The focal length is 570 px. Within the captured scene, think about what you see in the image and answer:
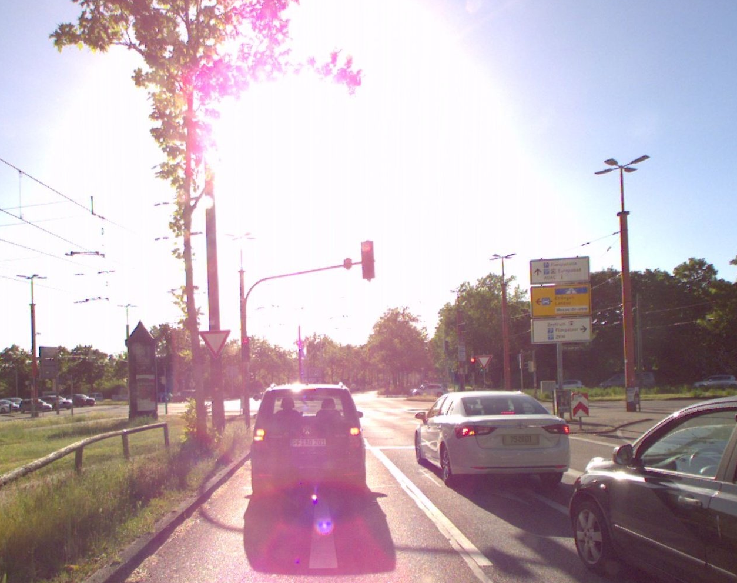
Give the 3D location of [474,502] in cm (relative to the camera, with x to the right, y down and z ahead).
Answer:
(139, 277, 747)

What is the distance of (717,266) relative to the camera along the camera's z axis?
7169 centimetres

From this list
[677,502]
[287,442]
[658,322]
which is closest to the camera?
[677,502]

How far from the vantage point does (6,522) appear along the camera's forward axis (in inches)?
167

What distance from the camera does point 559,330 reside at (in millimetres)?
23222

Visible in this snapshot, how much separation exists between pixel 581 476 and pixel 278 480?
4.65 metres

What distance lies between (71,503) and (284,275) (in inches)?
506

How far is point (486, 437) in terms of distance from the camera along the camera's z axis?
829 cm

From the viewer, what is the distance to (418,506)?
6987 millimetres

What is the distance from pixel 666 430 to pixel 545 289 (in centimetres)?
1982

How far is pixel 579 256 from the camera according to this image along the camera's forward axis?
23.6 metres

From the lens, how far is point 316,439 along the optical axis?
790 cm

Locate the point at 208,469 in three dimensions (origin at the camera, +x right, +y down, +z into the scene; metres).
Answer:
(-2.78, 2.99, 9.23)

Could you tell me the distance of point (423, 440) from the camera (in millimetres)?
10917

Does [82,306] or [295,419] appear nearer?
[295,419]

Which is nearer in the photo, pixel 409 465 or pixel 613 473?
pixel 613 473

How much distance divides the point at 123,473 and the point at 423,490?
438 centimetres

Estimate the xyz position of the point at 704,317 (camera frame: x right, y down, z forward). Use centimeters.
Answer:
(3409, 314, 6377)

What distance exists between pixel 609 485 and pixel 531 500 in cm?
322

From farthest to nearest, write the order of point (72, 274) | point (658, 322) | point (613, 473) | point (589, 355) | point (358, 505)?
point (589, 355) > point (658, 322) > point (72, 274) > point (358, 505) > point (613, 473)

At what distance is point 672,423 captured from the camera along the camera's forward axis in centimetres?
423

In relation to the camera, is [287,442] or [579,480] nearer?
[579,480]

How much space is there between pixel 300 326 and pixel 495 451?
7208 cm
